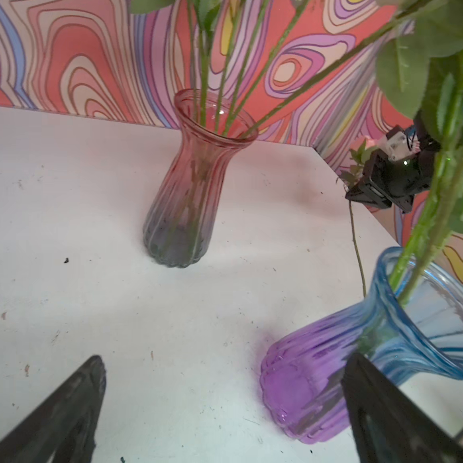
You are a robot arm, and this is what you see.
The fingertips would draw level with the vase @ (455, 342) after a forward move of 8.5 cm.
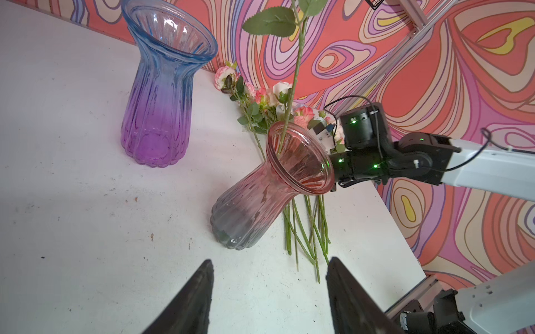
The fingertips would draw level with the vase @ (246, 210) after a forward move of 15.5 cm.
